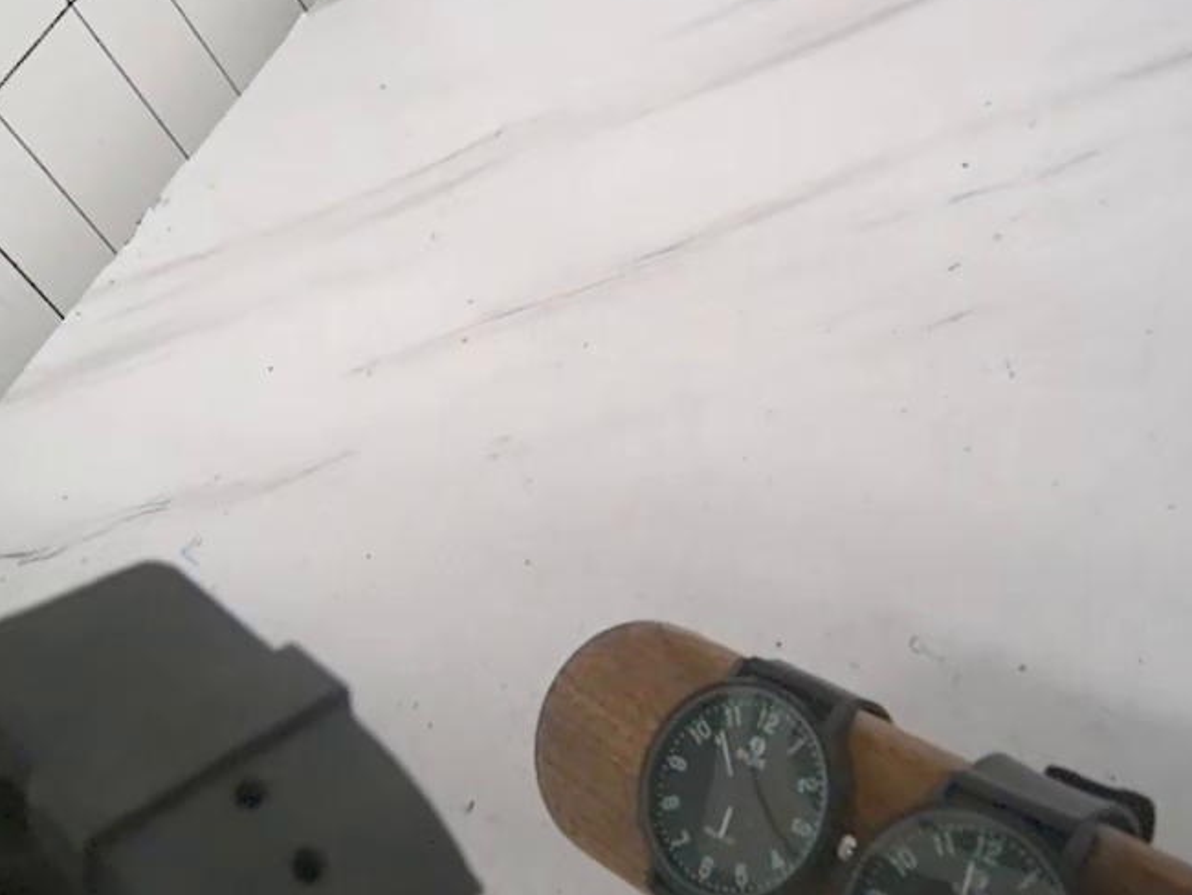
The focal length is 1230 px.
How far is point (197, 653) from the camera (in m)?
0.095
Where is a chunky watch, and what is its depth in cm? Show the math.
Position in the image: (743, 771)
Edges: (640, 814), (835, 859)
Span in the image = √((835 - 640)² + (859 - 814)²) = 200 px
True span ≈ 3.9 cm
Depth = focal length · true span / span in the image = 1230 · 3.9 / 200 = 24.0 cm
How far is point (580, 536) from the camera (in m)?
0.423
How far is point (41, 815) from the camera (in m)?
0.087
